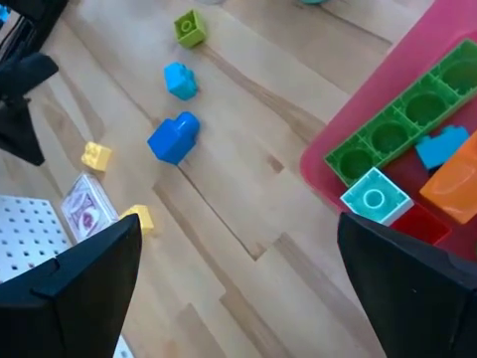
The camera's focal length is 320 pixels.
The real-world width of the green-yellow block at x=190, y=24 is close to 38 mm.
Comparing the teal die at x=375, y=199 with the green-yellow block at x=190, y=24, the nearer to the camera is the teal die.
In this image, the depth of the long green block at x=470, y=68 is roughly 223 mm.
